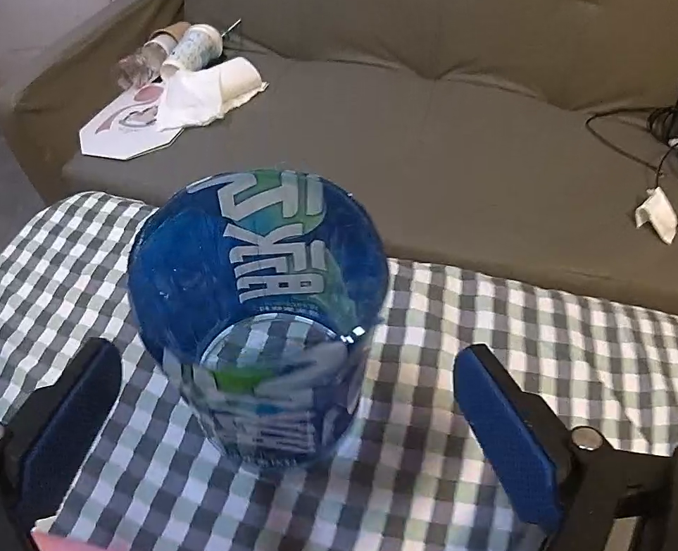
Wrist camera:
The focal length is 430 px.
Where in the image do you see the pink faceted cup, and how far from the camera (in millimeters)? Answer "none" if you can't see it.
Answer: none
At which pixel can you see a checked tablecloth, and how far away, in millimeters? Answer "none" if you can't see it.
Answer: 572,384, 196 mm
